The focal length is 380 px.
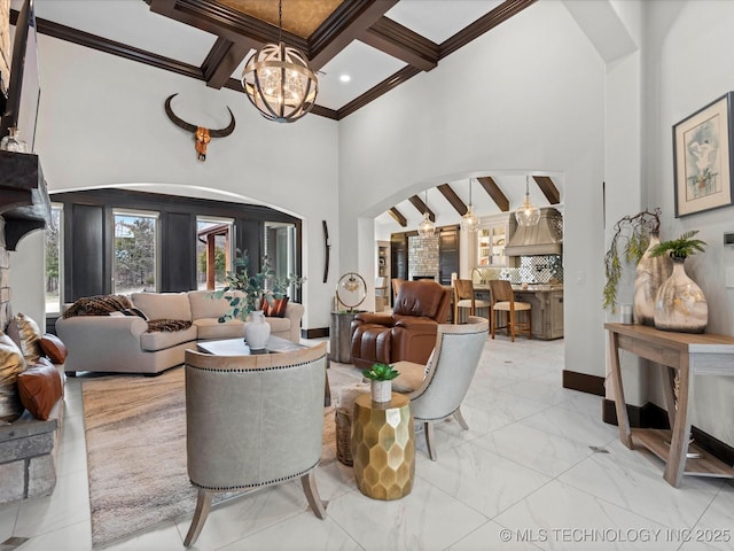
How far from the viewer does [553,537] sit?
165cm

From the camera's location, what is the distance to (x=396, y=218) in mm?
11125

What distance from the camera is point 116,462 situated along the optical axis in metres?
2.33

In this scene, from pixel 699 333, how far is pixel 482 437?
57.2 inches

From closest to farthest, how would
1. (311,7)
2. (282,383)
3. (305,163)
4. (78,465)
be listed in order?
1. (282,383)
2. (78,465)
3. (311,7)
4. (305,163)

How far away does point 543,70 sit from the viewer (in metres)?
3.96

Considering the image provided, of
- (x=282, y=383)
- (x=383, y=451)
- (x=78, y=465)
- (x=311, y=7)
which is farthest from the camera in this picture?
(x=311, y=7)

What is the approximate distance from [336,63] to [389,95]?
3.28 feet

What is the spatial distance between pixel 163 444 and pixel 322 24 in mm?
4456

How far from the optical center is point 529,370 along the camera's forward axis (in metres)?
4.54

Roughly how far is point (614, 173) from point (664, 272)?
866 mm

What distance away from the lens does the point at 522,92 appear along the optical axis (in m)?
4.15

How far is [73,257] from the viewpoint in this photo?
21.9ft

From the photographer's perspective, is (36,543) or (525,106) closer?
(36,543)

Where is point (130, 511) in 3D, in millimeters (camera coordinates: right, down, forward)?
(-1144, 1138, 1838)

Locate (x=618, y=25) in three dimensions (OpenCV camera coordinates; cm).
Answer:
(180, -179, 273)

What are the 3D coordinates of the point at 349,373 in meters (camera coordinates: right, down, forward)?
(-0.21, 1.13, 4.39)

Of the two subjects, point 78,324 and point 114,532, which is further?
point 78,324

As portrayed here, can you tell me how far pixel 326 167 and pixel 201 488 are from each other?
597 cm

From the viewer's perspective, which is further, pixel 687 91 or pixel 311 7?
pixel 311 7

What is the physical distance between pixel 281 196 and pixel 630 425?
17.7ft

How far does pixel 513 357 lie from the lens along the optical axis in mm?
5227

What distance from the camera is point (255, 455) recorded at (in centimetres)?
158
